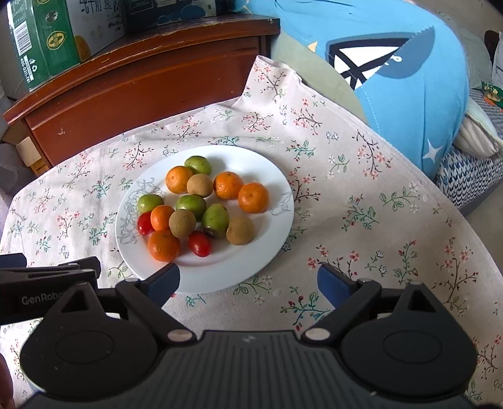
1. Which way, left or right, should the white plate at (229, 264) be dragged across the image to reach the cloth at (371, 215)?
right
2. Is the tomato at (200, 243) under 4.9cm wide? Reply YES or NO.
YES
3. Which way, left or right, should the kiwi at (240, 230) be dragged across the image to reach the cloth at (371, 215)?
right
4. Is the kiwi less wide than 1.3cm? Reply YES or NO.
NO
